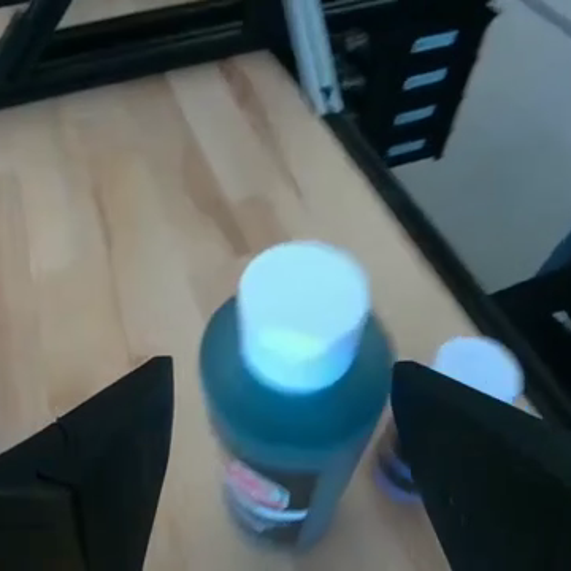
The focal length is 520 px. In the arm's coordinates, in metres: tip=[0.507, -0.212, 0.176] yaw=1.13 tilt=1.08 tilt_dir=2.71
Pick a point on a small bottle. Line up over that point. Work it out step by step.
Small bottle: pixel (298, 359)
Where the gripper would land: (285, 379)
Gap right in the image ~ 0.003 m
Gap up in the image ~ 0.001 m
Image right, in the arm's axes = (cos(yaw), sin(yaw)) = (cos(1.13), sin(1.13)) = (0.427, 0.904)
Image up, in the arm's axes = (-sin(yaw), cos(yaw)) = (-0.904, 0.427)
Move = gap right * image right + gap up * image up = 0.003 * (0.427, 0.904) + 0.001 * (-0.904, 0.427) = (0.000, 0.003) m
New position = tip + move = (0.507, -0.212) + (0.000, 0.003) = (0.507, -0.209) m
Distance to move = sqrt(0.000**2 + 0.003**2) = 0.003 m
Lined up before moving (within 0.02 m)? 0.003 < 0.02, so yes
